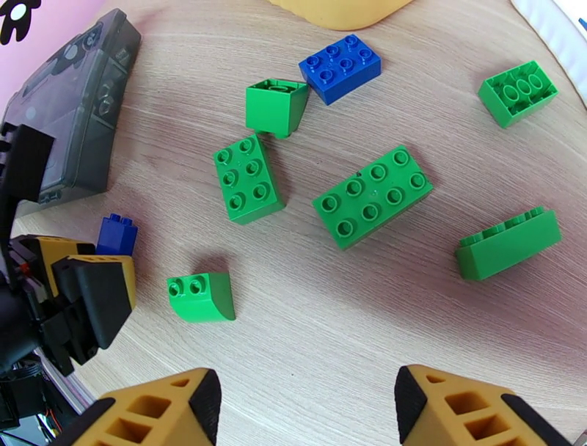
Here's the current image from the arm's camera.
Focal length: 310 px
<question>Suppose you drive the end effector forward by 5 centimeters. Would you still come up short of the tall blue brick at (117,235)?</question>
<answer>yes</answer>
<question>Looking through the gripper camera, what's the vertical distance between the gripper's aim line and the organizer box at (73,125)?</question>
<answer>up by 7.8 centimeters</answer>
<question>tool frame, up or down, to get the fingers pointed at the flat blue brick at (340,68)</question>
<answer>up</answer>
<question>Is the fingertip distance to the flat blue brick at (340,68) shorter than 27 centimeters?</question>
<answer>yes</answer>
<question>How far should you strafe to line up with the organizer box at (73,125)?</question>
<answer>left by 19.1 centimeters</answer>
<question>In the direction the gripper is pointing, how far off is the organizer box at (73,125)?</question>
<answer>14.8 centimeters</answer>
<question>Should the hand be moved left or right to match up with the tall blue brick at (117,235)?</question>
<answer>left</answer>
